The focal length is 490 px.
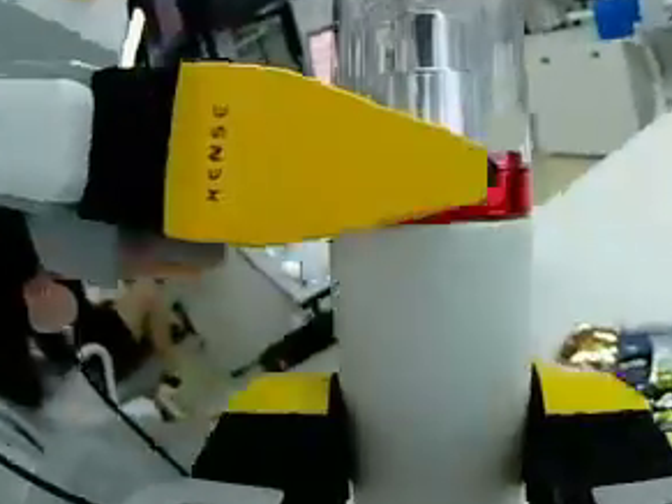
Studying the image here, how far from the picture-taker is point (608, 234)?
1.967 ft

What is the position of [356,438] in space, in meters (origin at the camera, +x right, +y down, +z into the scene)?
(0.003, 0.038, 0.094)

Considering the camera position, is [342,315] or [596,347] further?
[596,347]

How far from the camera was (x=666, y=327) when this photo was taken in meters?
0.400

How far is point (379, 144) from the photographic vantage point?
68 millimetres

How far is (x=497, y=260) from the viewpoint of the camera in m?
0.078

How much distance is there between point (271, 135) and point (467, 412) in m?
0.057

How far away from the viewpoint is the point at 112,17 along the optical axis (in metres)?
0.140

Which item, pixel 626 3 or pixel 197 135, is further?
pixel 626 3

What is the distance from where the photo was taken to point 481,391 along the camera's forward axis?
8.3cm

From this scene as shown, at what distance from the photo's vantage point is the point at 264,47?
4945mm

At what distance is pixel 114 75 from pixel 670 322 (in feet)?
1.648

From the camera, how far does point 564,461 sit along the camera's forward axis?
0.232ft

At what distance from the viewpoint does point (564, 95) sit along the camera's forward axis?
2620 millimetres

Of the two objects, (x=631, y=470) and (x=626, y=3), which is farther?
(x=626, y=3)

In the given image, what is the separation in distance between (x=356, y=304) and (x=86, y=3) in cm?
12.5

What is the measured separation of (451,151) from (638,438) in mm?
61

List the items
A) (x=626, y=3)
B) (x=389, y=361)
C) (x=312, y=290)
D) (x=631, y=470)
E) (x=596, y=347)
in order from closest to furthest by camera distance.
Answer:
(x=631, y=470) < (x=389, y=361) < (x=596, y=347) < (x=312, y=290) < (x=626, y=3)

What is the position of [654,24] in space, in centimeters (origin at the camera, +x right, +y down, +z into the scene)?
(130.4, -91.4, 155.0)

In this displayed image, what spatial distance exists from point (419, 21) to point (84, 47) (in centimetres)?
11.7

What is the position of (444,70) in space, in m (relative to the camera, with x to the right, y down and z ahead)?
(0.017, -0.028, 0.071)

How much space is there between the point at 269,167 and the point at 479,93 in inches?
1.36

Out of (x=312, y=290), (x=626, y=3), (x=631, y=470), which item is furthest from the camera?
(x=626, y=3)
